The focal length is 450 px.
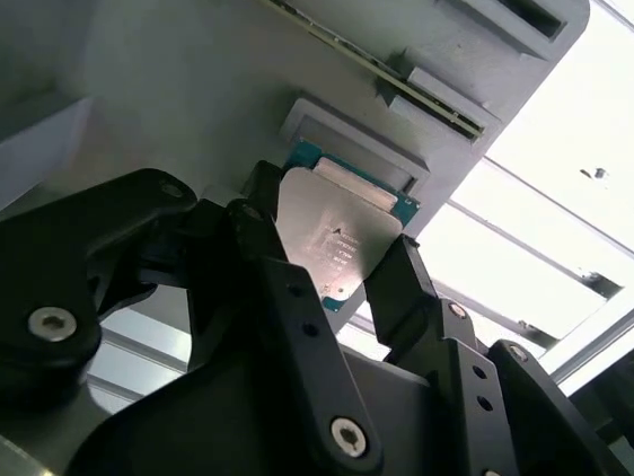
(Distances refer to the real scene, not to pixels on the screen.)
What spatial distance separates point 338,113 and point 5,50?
12.3cm

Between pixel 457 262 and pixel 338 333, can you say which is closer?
pixel 457 262

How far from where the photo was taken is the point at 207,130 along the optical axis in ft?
0.564

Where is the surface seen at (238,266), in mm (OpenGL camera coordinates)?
(-16, -6, -93)

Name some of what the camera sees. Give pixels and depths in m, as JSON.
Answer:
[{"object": "cpu", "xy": [337, 245], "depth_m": 0.146}]

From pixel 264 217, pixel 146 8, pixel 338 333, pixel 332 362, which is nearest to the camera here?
pixel 332 362

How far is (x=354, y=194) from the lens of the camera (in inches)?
5.41

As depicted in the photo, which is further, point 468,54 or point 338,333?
point 338,333

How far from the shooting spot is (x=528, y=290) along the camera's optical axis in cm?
21.9

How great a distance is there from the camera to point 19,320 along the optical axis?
0.058m

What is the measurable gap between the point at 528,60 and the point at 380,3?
5.6cm

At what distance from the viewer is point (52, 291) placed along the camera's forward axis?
2.57 inches

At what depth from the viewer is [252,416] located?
6.8 centimetres

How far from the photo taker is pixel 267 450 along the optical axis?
0.064m

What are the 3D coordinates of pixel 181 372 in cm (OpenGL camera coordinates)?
(-7.7, -7.6, -24.9)

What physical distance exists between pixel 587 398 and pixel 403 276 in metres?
1.621

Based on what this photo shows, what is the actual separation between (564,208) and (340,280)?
0.113 metres

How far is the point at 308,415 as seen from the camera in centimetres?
6.1
